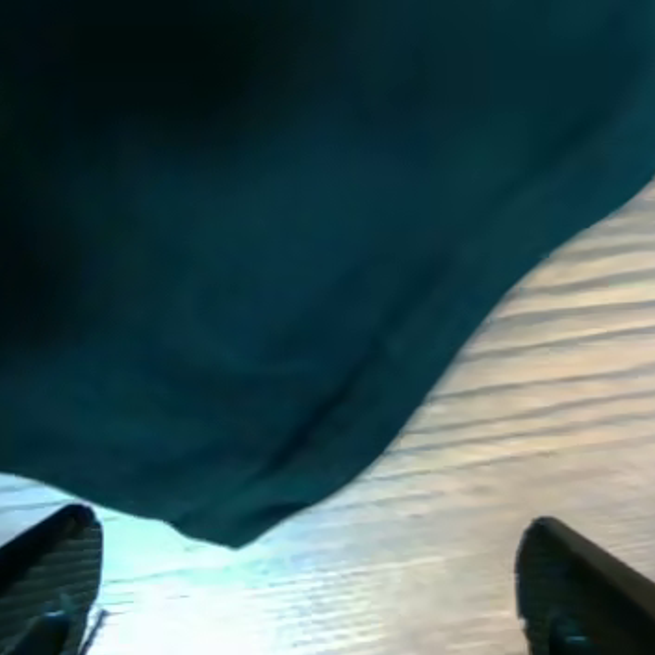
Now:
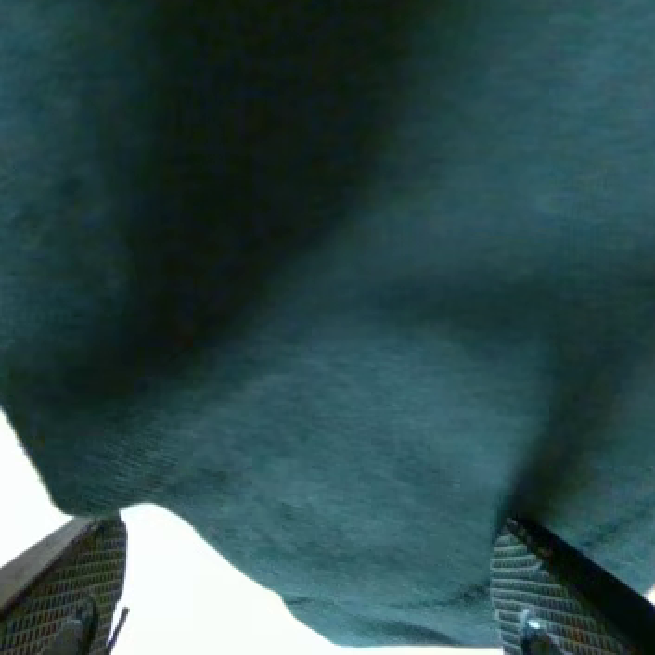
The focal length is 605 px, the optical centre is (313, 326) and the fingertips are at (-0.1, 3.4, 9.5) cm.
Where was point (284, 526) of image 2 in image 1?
[121, 458]
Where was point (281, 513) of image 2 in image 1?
[112, 449]
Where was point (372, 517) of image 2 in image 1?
[177, 429]
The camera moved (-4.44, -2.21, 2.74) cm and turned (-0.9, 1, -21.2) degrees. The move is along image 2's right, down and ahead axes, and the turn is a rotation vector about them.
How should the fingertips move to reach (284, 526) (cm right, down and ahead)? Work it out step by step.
Same point in image 1: (121, 458)
Lens distortion: small
Corrected for the turn = (121, 458) rotated by (0.9, -1, 21.2) degrees = (77, 369)
Disparity in x = 77 - 284 = -207 px
Pixels from centre = 77 - 313 = -236 px
Depth = (focal length · move right - pixels from centre · move ahead) / disparity = (605 · (-4.44) - (-236) · 2.74) / (-207) = (-2686.2 - (-646.64)) / (-207) = -2039.56 / (-207) = 9.9 cm
Right of the camera = (x - centre x) · depth / focal length = (284 - 313) · 9.9 / 605 = -0.5 cm
Down from the camera = (y - centre y) · depth / focal length = (526 - 326) · 9.9 / 605 = 3.3 cm
Offset = (right, down, depth) - fingertips = (-0.5, 3.3, 9.9) - (-0.1, 3.4, 9.5) = (-0.4, -0.1, 0.4) cm
Between the fingers? yes
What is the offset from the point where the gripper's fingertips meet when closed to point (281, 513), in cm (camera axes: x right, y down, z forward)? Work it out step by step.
Same point in image 1: (112, 449)
Lens distortion: small
Corrected for the turn = (112, 449) rotated by (0.9, -1, 21.2) degrees = (71, 357)
Disparity in x = 71 - 281 = -210 px
Pixels from centre = 71 - 313 = -242 px
Depth = (focal length · move right - pixels from centre · move ahead) / disparity = (605 · (-4.44) - (-242) · 2.74) / (-210) = (-2686.2 - (-663.08)) / (-210) = -2023.12 / (-210) = 9.6 cm
Right of the camera = (x - centre x) · depth / focal length = (281 - 313) · 9.6 / 605 = -0.5 cm
Down from the camera = (y - centre y) · depth / focal length = (513 - 326) · 9.6 / 605 = 3.0 cm
Offset = (right, down, depth) - fingertips = (-0.5, 3.0, 9.6) - (-0.1, 3.4, 9.5) = (-0.4, -0.4, 0.1) cm
Between the fingers? yes
